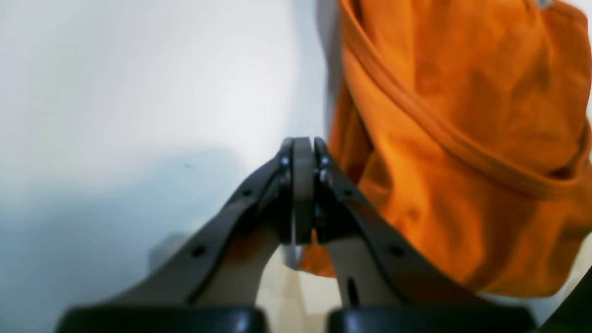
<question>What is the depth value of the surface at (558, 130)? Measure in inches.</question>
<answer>Roughly 6.7 in from the viewpoint.</answer>
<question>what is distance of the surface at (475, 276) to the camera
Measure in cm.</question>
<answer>It's about 15.9 cm away.</answer>
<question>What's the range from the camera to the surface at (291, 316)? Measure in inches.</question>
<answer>That's 5.7 in.</answer>
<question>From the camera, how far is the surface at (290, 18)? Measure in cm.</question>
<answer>The camera is 14.1 cm from the surface at (290, 18).</answer>
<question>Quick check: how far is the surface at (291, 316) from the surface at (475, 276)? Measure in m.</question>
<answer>Best guess: 0.119 m.</answer>
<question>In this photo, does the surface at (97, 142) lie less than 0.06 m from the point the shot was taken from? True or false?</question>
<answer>false</answer>
